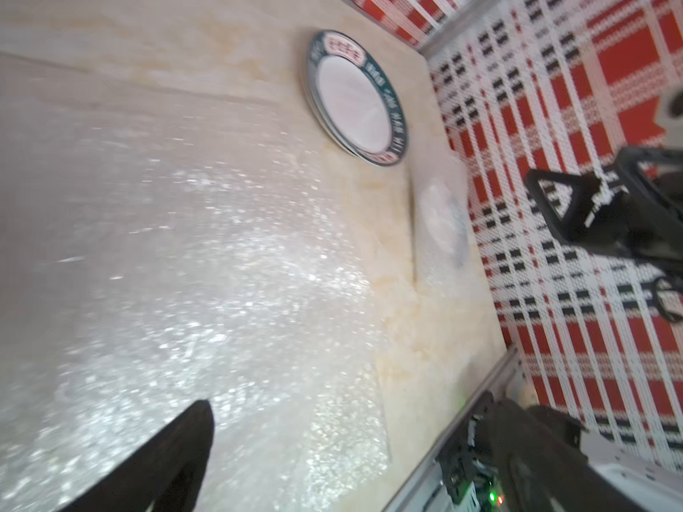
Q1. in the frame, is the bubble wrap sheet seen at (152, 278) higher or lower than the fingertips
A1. Higher

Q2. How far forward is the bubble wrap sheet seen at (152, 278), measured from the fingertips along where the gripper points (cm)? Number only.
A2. 13.2

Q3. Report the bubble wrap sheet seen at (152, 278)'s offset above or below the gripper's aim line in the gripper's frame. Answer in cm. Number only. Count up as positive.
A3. -3.1

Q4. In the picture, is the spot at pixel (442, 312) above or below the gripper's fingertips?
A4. Above

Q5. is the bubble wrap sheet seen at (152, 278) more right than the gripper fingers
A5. No

